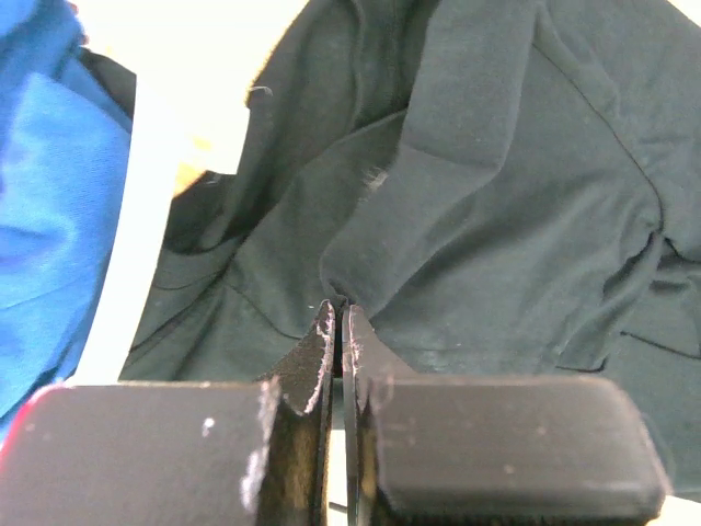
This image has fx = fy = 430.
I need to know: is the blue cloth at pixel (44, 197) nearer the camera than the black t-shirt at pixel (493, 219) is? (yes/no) Yes
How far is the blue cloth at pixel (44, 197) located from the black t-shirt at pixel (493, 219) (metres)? 0.202 metres
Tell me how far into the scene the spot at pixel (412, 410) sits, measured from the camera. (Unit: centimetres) 3.4 centimetres
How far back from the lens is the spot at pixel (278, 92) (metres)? 0.214 metres
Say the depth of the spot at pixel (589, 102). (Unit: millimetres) 229 millimetres
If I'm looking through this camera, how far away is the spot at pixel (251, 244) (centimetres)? 23.0 centimetres
